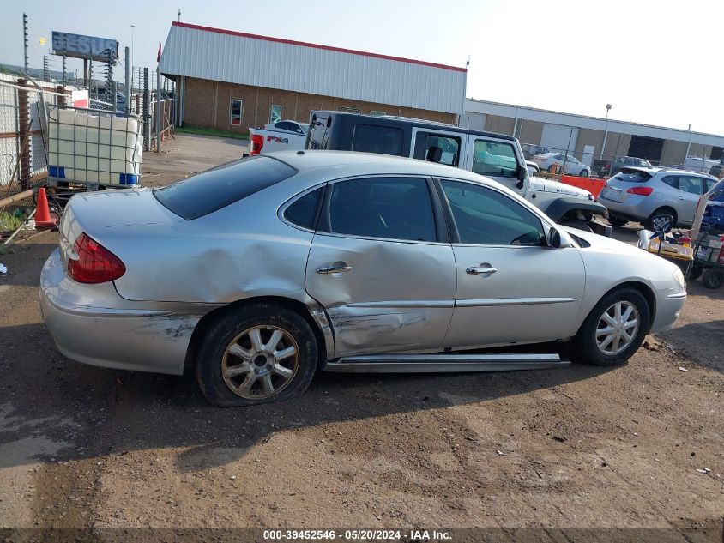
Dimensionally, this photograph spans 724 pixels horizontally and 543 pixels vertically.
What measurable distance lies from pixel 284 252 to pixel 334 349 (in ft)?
2.62

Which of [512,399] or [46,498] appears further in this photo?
[512,399]

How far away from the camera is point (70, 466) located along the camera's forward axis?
3.40 metres

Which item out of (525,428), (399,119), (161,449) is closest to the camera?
(161,449)

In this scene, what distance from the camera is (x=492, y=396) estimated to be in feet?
16.0

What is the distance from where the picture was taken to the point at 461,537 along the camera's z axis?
3196 millimetres

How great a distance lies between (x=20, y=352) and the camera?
186 inches

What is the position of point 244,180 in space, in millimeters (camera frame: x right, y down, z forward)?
(-823, -640, 4503)

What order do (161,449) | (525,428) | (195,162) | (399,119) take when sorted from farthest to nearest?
(195,162), (399,119), (525,428), (161,449)

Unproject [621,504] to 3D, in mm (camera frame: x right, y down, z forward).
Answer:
(1477, 1328, 3646)

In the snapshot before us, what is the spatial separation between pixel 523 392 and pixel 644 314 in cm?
152

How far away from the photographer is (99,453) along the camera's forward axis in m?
3.55

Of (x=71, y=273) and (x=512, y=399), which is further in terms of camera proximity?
(x=512, y=399)

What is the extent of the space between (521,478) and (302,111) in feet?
128

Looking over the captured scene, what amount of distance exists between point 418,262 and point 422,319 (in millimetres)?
426

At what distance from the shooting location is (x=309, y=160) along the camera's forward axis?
471cm

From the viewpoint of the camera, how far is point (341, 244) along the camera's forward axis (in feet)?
14.0

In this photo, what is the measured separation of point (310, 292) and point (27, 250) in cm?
524

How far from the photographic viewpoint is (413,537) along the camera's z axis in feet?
10.3

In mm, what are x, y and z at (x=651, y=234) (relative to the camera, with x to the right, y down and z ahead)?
(5633, -718, 12464)

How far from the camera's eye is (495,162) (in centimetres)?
887

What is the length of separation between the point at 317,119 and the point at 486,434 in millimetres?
5756

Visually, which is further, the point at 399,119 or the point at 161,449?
the point at 399,119
